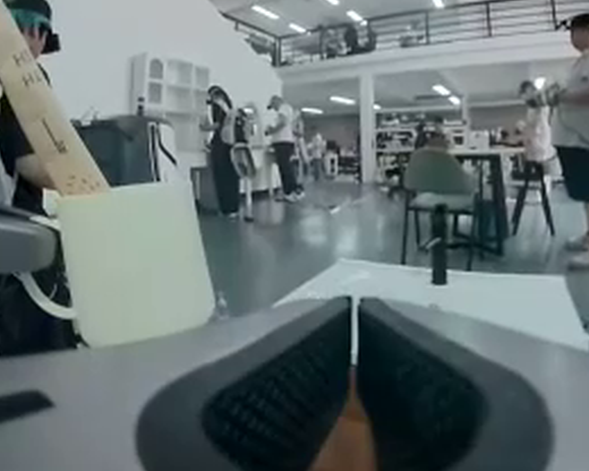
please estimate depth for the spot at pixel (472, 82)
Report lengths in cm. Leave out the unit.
601.0
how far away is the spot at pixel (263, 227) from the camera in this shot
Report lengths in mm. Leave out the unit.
3655
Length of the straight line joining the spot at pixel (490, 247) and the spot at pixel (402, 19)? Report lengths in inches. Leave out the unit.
241.4
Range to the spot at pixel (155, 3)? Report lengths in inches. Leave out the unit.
134.6
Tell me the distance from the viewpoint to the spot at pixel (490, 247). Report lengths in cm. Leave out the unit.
225.0
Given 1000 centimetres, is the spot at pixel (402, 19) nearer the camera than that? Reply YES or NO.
YES.
